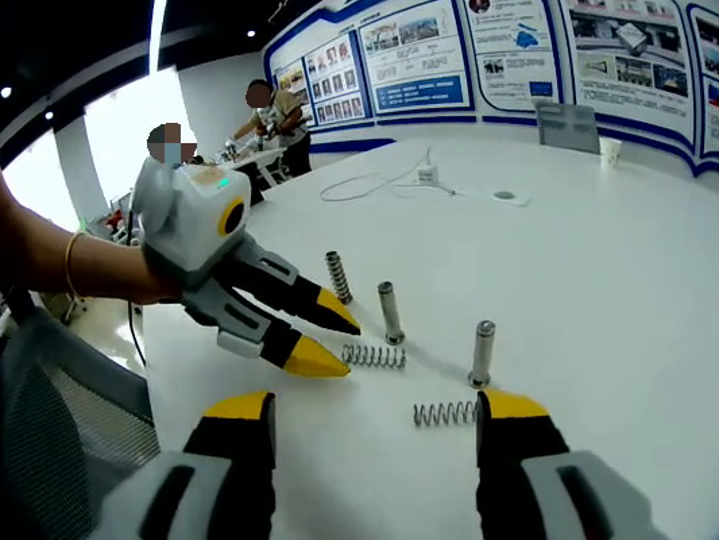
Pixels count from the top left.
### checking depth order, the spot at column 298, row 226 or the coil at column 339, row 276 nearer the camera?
the coil at column 339, row 276

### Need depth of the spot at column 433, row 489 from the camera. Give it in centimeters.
12.6 cm

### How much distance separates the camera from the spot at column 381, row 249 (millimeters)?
379 mm

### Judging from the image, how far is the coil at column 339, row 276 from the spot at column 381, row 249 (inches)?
4.5 in

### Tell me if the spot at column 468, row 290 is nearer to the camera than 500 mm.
yes

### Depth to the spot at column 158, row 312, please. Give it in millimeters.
362 mm

